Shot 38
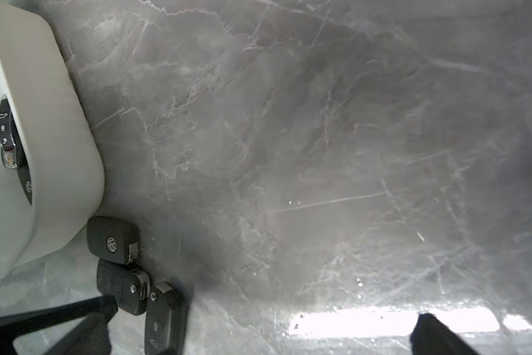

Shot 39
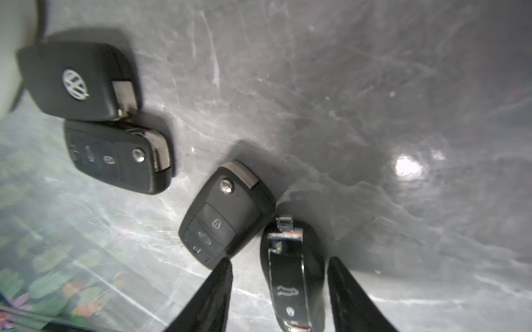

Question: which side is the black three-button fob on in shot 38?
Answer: Left.

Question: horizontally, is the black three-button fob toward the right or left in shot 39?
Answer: Left.

